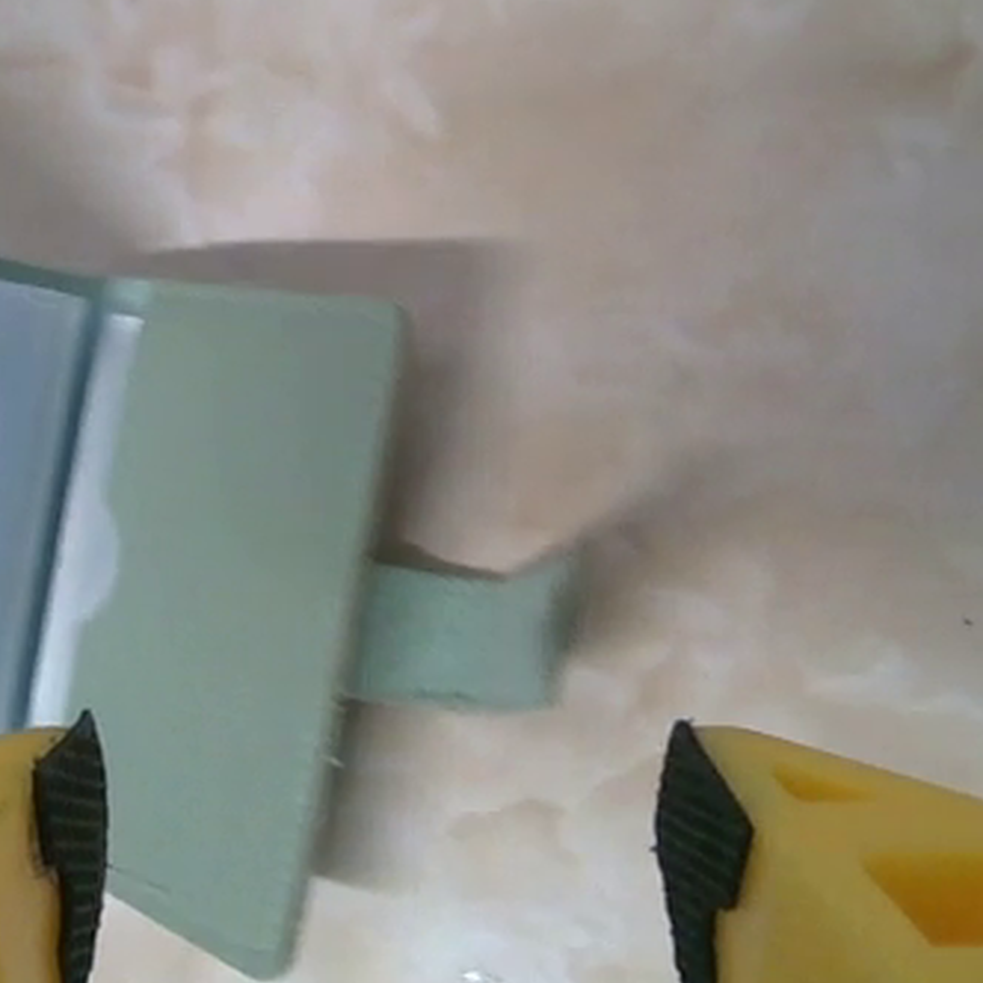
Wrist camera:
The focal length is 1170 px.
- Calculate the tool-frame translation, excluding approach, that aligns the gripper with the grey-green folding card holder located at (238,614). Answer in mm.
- 22 mm to the left and 50 mm down
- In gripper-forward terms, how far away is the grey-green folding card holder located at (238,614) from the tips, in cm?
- 8 cm
